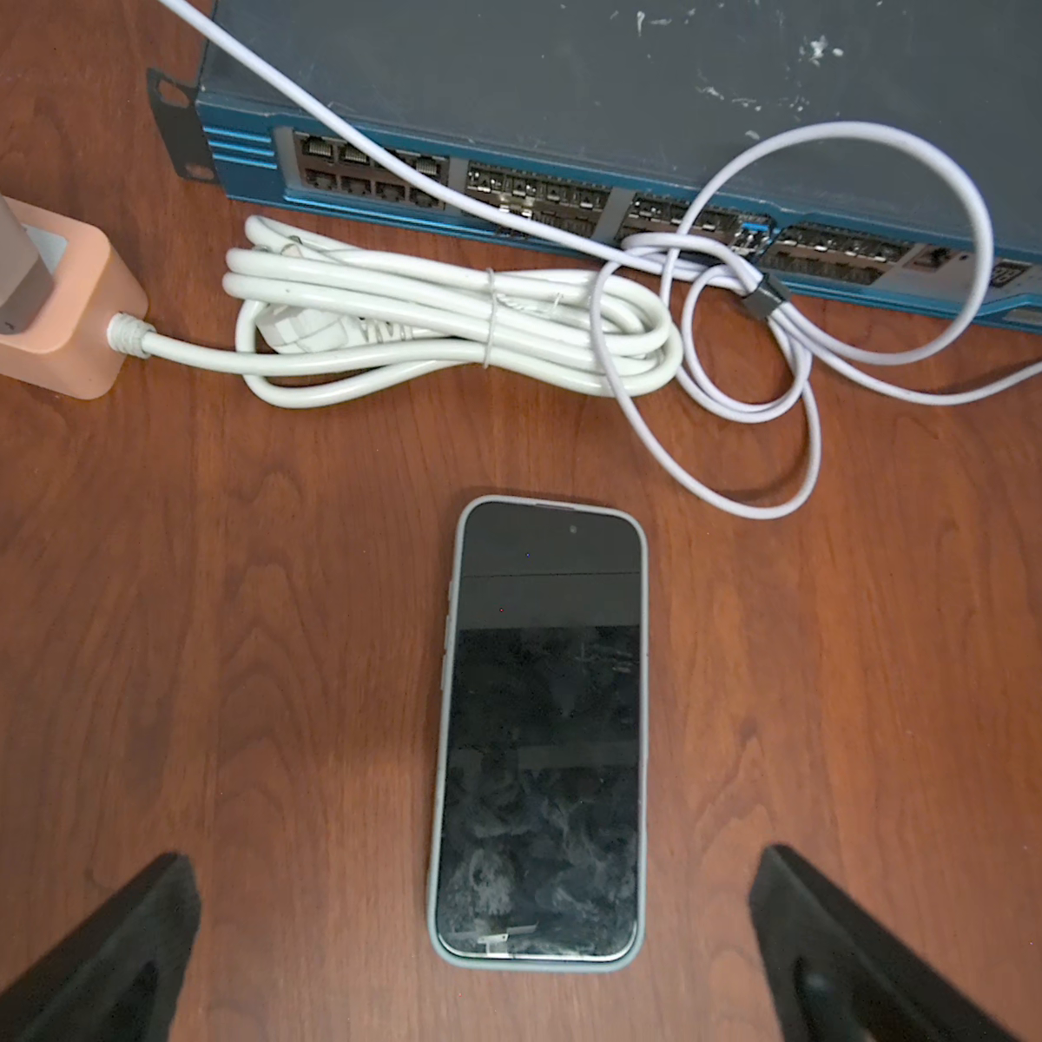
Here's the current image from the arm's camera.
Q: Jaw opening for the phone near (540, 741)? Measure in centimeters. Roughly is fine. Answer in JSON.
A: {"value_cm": 7}
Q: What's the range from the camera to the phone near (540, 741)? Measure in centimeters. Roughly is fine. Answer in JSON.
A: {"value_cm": 21}
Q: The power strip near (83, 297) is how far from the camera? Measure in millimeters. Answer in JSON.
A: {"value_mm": 198}
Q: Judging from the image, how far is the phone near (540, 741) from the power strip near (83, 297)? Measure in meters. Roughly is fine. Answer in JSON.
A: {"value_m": 0.21}
